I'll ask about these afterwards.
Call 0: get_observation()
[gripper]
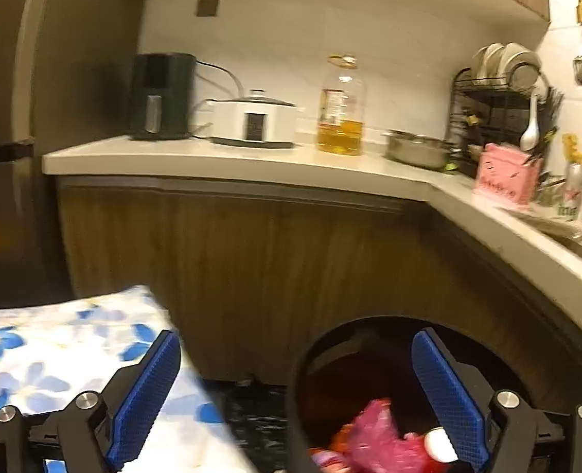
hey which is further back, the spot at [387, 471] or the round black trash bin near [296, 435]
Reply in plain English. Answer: The spot at [387, 471] is more distant.
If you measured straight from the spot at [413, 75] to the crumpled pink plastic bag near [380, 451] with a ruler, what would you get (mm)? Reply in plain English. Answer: 1303 mm
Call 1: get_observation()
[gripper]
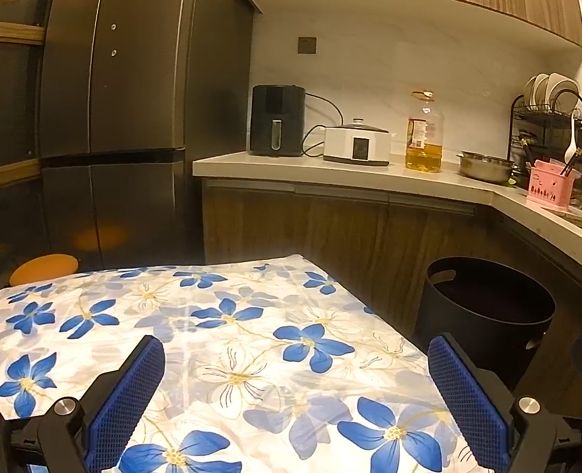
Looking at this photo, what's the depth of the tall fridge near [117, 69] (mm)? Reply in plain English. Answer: Its depth is about 817 mm.
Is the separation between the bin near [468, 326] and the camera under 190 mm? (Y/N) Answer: N
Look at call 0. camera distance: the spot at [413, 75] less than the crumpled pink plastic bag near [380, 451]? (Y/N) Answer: N
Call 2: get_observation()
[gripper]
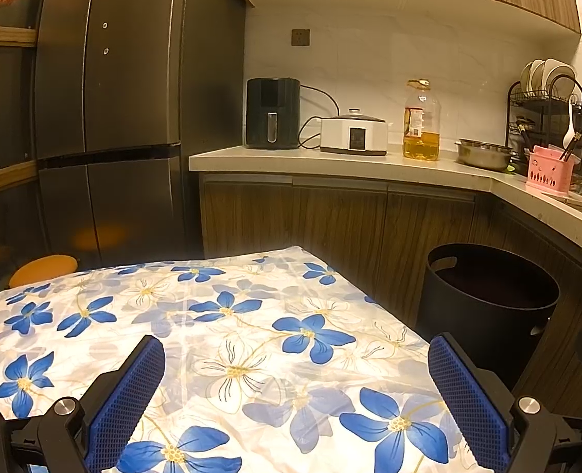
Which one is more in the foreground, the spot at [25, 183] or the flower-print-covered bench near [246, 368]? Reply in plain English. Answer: The flower-print-covered bench near [246, 368].
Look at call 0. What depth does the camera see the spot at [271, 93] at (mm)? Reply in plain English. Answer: Maybe 1130 mm.
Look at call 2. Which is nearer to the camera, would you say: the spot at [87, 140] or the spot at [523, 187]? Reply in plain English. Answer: The spot at [523, 187], it seems.
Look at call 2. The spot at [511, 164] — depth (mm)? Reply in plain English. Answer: The depth is 1188 mm.
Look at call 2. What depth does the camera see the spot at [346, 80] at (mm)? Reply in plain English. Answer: 1337 mm.
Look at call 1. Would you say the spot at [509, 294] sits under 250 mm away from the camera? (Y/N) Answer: N
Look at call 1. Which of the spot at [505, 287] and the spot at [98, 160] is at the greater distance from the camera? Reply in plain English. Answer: The spot at [98, 160] is the farther one.
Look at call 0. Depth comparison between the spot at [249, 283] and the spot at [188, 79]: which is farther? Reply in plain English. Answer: The farther one is the spot at [188, 79].
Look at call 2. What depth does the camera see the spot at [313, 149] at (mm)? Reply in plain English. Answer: Looks like 1252 mm.
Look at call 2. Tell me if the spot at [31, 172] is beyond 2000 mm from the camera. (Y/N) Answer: N
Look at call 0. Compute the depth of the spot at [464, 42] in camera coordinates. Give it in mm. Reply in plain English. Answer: It's roughly 1055 mm from the lens.
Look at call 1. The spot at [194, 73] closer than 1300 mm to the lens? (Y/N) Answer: Y
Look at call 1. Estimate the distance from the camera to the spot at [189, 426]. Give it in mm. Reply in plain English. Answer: Looks like 248 mm.
